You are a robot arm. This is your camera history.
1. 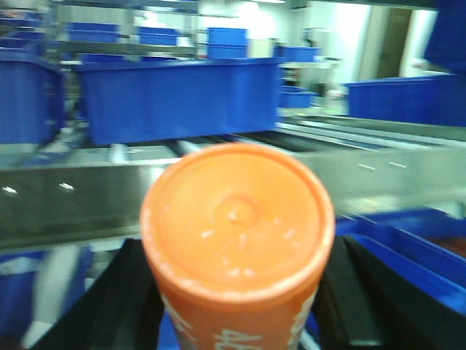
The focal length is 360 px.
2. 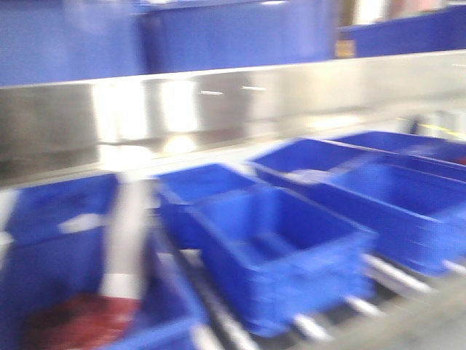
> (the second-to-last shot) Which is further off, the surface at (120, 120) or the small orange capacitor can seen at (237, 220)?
the surface at (120, 120)
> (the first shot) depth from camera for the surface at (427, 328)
approx. 6.4 cm
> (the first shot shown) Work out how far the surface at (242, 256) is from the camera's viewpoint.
approx. 7.9 cm
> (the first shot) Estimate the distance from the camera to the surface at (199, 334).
approx. 8.4 cm
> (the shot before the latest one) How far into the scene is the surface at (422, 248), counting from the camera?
approx. 104.1 cm
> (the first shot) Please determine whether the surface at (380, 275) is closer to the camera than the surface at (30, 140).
yes
